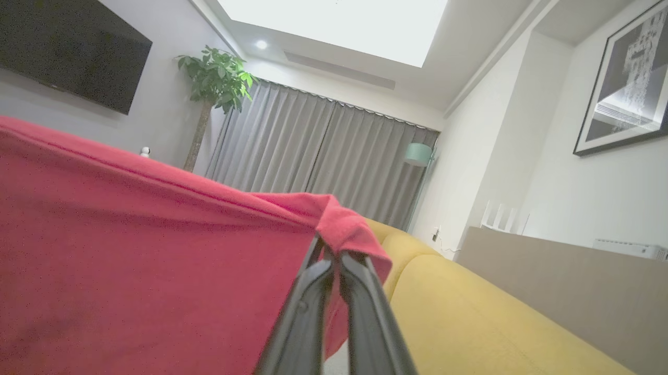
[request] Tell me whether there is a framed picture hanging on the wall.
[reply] Yes, there is.
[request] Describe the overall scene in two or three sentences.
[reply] A gripper holds up a piece of red cloth in a living room, next to a yellow sofa. Grey curtains cover the far side of the room, with a leafy potted-style plant and a wall-mounted dark screen on the left. A framed picture hangs on the white wall at right, and a bright panel lights the ceiling.
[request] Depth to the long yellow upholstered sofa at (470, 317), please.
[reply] 0.60m
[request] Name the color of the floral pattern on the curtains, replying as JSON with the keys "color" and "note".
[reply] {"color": null, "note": "The curtains have no floral pattern; they are plain grey."}
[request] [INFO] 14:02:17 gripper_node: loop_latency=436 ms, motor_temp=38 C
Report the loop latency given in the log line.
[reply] 436 ms
